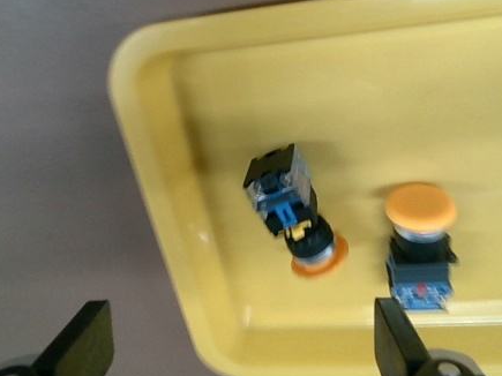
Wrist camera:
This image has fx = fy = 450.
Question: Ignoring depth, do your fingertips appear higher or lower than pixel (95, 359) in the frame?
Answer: higher

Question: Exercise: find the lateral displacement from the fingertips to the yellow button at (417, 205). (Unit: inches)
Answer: 3.7 right

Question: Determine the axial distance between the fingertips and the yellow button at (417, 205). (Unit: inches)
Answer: 3.7

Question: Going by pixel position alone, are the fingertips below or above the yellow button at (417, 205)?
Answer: below

